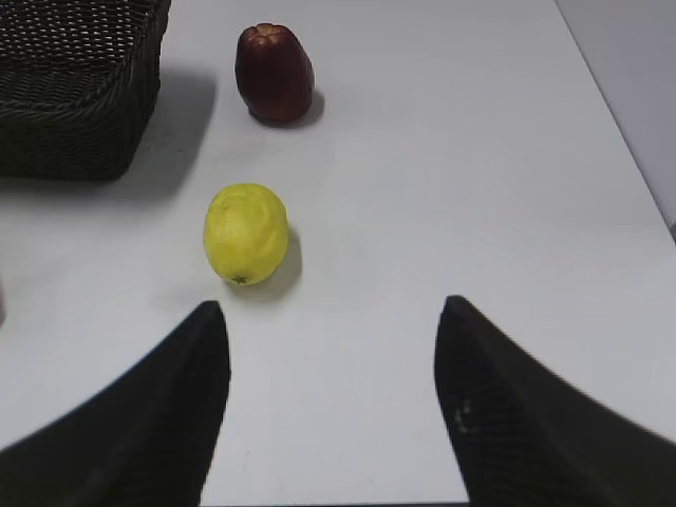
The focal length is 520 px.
Estimate how much forward motion is left before the fingertips come level with the lemon. (Unit: metres) 0.205 m
Which way, and how far, should the hand shift sideways to be centered on the lemon? (Unit: metres) 0.052 m to the left
